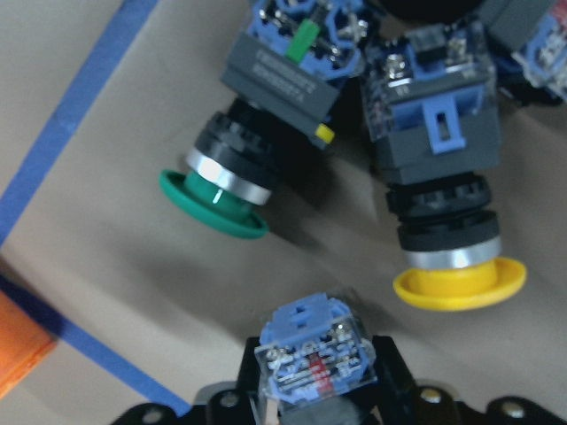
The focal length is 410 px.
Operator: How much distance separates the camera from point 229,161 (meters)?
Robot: 0.117 m.
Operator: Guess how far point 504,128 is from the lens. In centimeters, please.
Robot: 14.4 cm.
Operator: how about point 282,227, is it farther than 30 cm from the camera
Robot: Nope.
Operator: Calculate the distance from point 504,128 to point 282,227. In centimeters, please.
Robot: 8.6 cm.
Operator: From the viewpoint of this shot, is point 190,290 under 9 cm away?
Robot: Nope.
